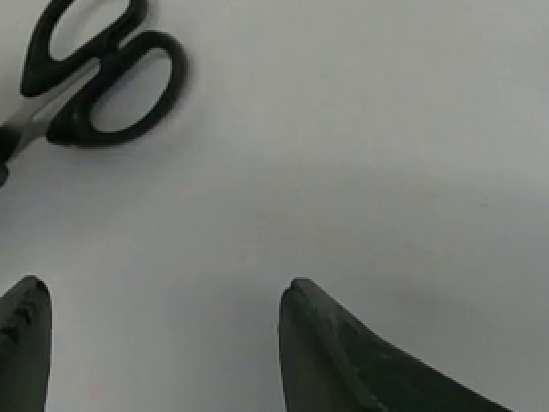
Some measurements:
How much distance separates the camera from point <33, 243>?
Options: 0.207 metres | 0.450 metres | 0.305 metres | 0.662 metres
0.305 metres
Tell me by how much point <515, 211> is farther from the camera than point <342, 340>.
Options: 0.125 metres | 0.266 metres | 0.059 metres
0.125 metres
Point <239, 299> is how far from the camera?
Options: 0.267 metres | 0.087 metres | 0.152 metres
0.267 metres
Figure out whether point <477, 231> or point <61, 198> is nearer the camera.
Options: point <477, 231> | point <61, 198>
point <477, 231>
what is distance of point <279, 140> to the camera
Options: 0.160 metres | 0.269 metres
0.269 metres
